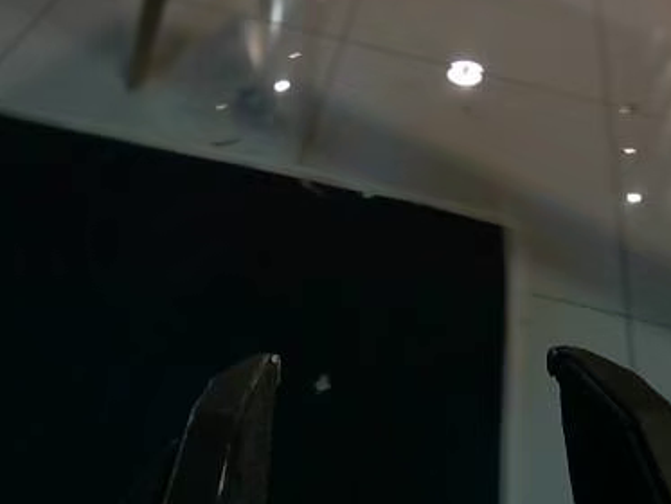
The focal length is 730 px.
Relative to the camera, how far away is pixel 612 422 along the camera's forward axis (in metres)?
0.085

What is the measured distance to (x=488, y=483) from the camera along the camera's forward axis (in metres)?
0.847

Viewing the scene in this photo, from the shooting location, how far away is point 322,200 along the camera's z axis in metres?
1.084

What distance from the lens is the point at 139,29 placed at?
111.1 centimetres

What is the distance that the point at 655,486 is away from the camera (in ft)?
0.244

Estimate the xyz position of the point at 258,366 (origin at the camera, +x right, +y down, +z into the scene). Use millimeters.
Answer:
(-11, 16, 105)

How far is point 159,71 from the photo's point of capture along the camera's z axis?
1.228 meters

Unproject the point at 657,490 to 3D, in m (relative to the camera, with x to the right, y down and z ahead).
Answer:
(0.033, 0.025, 0.074)

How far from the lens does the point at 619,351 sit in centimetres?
99.6

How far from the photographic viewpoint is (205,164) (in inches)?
42.82

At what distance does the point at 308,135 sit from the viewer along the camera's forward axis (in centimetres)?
118.0
